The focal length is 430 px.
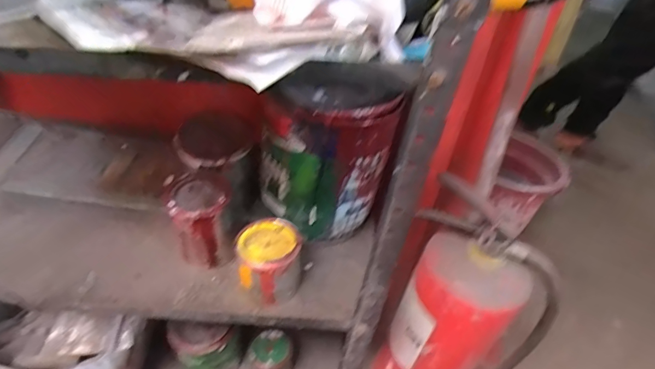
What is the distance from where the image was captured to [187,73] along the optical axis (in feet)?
1.019

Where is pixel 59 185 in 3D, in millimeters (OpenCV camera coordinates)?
(-374, 2, 606)

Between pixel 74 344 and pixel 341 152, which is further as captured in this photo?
pixel 74 344

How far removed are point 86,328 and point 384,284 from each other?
431 millimetres

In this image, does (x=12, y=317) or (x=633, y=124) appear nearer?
(x=12, y=317)

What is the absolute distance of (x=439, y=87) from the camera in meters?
0.307

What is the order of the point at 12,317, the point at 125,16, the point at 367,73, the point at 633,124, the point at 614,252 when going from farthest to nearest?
1. the point at 633,124
2. the point at 614,252
3. the point at 12,317
4. the point at 125,16
5. the point at 367,73

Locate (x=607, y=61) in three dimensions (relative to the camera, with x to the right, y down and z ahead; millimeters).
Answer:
(748, -330, 1162)

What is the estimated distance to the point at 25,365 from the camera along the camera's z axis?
564 mm

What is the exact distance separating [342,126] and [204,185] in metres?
0.191

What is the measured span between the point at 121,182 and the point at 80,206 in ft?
0.201

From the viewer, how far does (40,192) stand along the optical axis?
60.0cm

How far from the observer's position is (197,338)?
0.681 metres

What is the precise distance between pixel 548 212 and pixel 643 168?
1.493 feet

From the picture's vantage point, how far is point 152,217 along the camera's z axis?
60.8 cm

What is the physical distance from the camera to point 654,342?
3.349 ft

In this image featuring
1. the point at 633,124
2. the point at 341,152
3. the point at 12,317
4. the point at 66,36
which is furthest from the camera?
the point at 633,124

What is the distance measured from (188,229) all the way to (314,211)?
149 mm

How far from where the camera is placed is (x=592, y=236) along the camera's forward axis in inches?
48.98

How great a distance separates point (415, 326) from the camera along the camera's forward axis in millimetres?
578

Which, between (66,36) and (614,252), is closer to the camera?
(66,36)

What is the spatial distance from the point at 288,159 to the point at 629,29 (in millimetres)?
1071

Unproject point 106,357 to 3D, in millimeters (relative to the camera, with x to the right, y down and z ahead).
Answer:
(-301, 236, 592)
